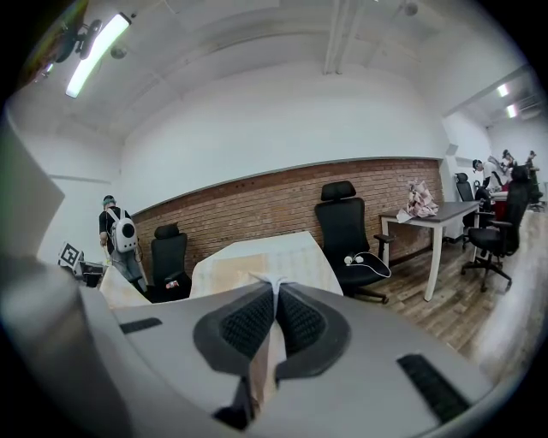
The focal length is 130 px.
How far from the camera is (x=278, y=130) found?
127.7 centimetres

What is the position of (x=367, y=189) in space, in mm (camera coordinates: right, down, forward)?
(1124, -376, 1387)

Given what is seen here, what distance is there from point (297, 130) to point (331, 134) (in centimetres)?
39.0

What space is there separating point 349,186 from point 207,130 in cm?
180.3

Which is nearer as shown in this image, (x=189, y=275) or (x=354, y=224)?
(x=354, y=224)

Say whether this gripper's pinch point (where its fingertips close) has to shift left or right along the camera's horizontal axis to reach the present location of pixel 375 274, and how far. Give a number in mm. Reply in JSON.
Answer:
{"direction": "right", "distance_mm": 746}

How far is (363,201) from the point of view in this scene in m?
1.24

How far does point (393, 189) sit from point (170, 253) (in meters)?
2.87

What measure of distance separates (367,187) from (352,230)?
0.63 metres

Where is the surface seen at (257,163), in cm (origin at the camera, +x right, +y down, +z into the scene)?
(-20.8, -60.6, 132.5)

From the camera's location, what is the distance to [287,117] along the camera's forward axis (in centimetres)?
125.7

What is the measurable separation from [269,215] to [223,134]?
44.07 inches

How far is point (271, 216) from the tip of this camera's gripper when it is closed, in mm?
1388

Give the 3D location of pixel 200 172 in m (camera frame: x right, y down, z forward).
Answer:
(-0.910, -0.573, 1.379)

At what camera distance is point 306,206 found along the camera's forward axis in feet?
4.76

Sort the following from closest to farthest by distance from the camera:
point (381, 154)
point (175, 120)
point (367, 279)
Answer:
point (367, 279) < point (381, 154) < point (175, 120)

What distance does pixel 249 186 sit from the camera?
148.7cm

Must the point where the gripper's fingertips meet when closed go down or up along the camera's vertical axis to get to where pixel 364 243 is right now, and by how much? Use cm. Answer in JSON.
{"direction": "down", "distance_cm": 18.8}

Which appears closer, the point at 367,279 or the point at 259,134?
the point at 367,279

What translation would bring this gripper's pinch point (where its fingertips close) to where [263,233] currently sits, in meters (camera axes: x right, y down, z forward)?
(-0.149, 0.103, 1.402)

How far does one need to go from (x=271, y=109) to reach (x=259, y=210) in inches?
47.91

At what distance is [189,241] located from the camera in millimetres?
1607

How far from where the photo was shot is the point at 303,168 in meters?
1.43

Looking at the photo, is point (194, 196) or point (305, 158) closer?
point (305, 158)

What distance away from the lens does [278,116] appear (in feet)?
4.14

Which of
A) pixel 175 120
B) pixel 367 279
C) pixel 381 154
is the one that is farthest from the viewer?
pixel 175 120

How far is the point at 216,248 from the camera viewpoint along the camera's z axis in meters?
1.57
